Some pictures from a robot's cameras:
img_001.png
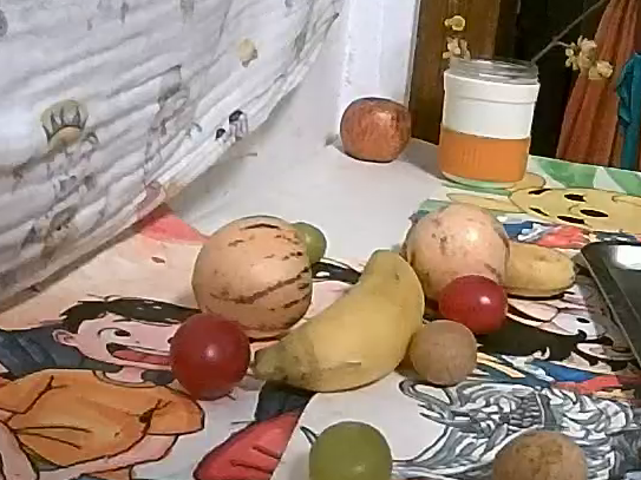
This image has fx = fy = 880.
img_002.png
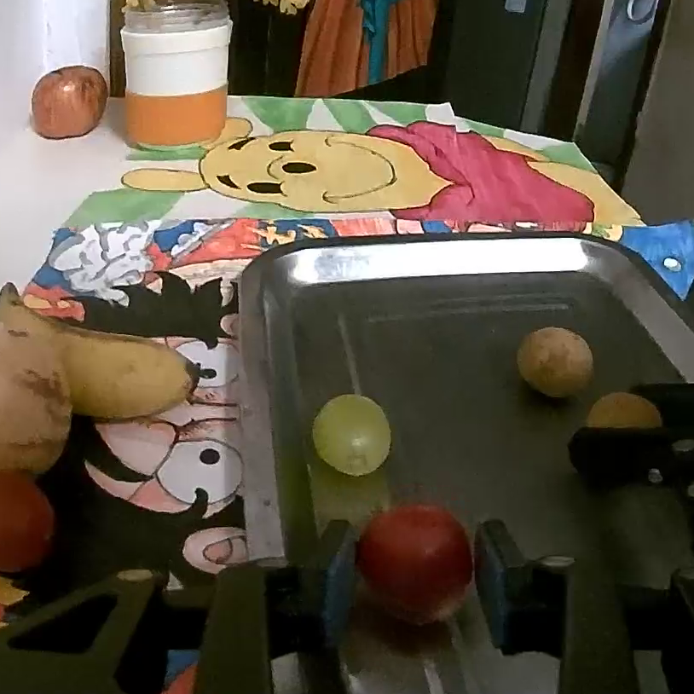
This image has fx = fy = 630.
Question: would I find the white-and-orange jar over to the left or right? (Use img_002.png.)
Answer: Left

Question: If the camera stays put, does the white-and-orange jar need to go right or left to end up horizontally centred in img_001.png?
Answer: Left

